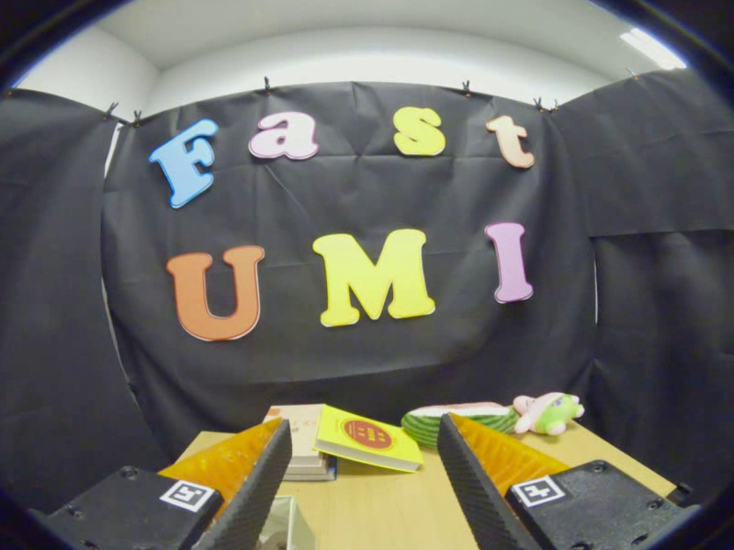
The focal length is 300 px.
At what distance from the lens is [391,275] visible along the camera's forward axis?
2.952ft

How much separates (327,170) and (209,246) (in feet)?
1.485

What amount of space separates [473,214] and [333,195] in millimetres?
453

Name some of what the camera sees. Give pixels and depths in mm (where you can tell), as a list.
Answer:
- yellow book (367,437): 580 mm
- watermelon-slice plush (424,428): 638 mm
- wooden table (389,535)

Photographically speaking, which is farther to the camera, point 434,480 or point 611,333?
point 611,333

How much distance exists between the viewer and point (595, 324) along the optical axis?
986 millimetres

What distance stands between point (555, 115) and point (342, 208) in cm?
114.9

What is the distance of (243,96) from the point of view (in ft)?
2.783

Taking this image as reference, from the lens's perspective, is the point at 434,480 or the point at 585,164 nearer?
the point at 434,480

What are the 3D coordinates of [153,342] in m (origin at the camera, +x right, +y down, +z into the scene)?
(-0.705, 0.234, 0.789)

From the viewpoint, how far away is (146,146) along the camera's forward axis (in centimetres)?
81.4

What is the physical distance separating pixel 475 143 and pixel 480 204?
0.277m

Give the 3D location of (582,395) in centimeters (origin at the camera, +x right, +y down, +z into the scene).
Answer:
(96.8, 57.2, 97.7)

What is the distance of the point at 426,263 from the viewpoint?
0.914m

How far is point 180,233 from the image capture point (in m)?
0.837

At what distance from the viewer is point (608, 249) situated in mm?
927

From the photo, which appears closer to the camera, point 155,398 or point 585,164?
point 155,398

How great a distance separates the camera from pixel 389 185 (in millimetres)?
910
